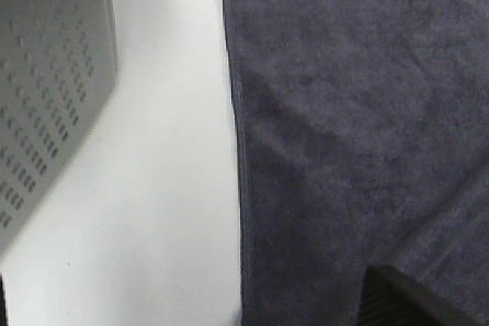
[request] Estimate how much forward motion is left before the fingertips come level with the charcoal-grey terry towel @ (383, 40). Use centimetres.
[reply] Still 25 cm.
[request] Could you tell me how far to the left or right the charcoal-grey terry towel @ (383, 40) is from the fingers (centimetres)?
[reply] 13 cm right or so.
